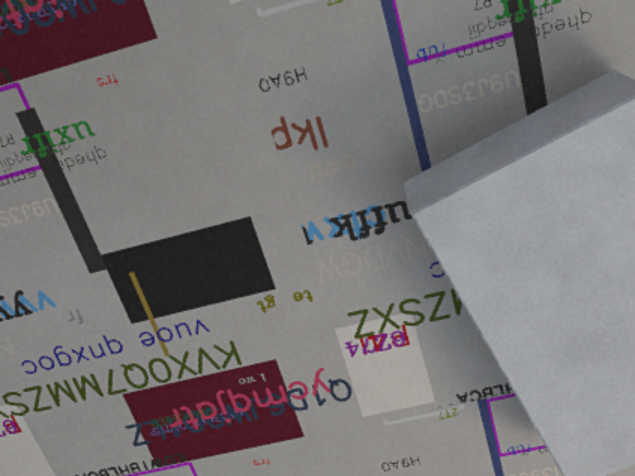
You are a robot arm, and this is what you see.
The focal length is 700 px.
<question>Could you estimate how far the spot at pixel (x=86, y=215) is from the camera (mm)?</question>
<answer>~266 millimetres.</answer>
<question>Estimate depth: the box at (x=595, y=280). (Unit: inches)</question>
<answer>~9.2 inches.</answer>
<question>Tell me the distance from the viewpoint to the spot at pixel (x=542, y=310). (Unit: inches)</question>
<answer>~9.4 inches.</answer>
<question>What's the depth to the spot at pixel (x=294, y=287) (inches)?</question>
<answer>~10.8 inches.</answer>
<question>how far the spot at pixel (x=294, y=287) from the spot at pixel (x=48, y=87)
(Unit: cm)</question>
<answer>~11.5 centimetres.</answer>
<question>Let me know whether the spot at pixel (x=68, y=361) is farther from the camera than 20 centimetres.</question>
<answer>Yep.</answer>
